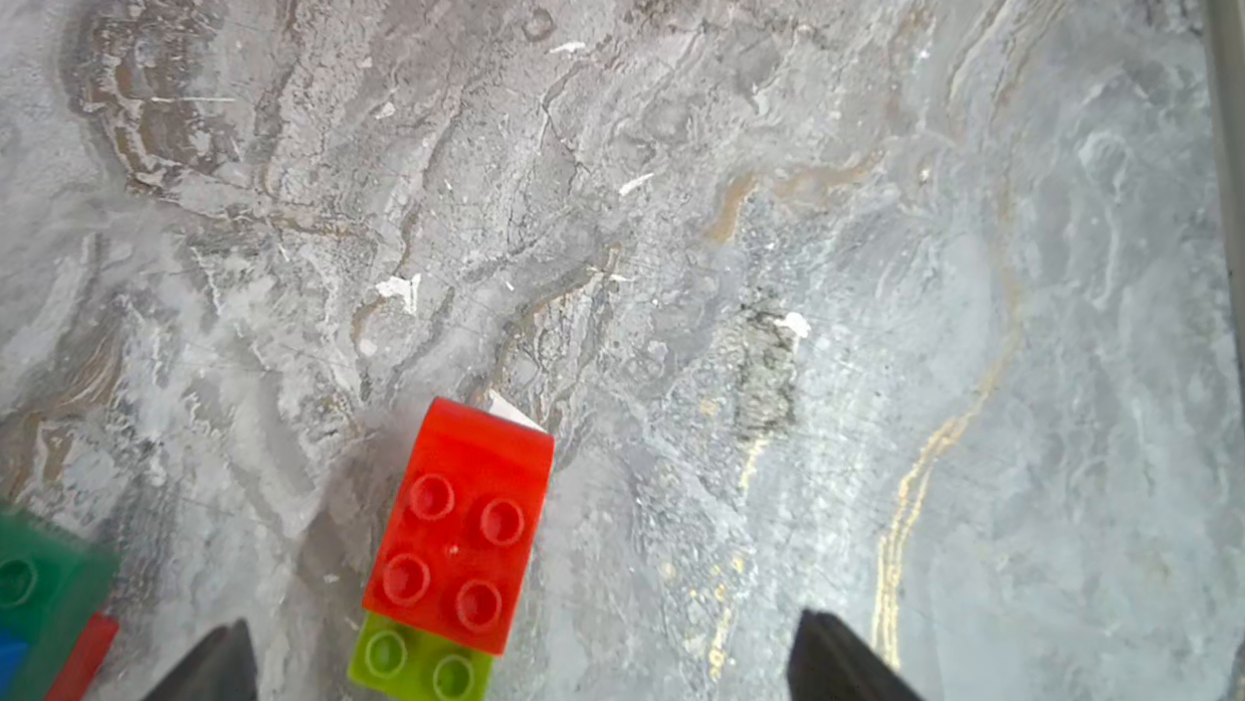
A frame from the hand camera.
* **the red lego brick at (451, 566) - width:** 3.1 centimetres
